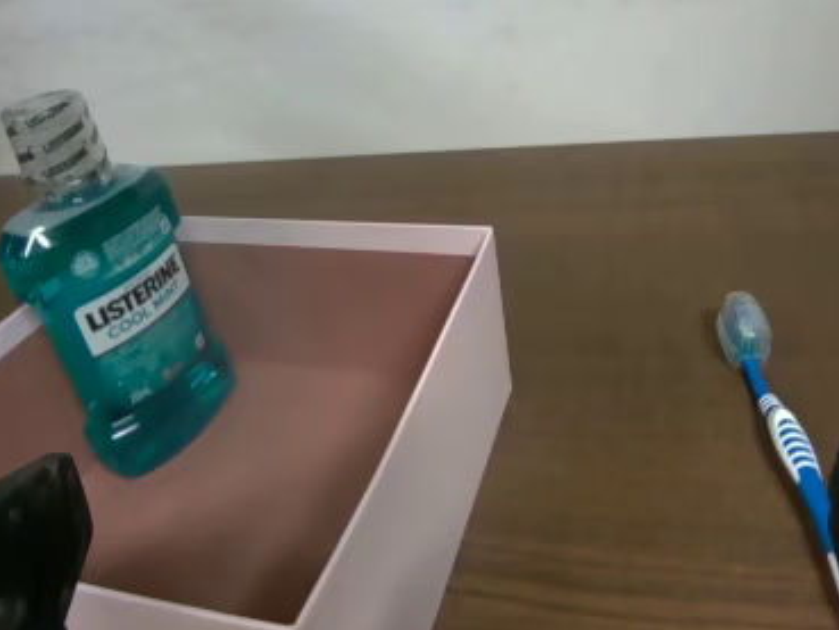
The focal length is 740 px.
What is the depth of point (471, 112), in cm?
62.8
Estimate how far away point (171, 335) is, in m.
0.338
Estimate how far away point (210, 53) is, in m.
0.645
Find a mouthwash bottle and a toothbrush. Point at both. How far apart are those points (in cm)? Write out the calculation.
Mouthwash bottle: at (89, 258), depth ≈ 29.8 cm
Toothbrush: at (742, 317), depth ≈ 35.8 cm
Offset in the image plane ≈ 29.1 cm
Depth offset = 35.8 − 29.8 = 6.0 cm
Distance = √(offset in the image plane² + depth offset²) = √(29.1² + 6.0²) = 29.7 cm
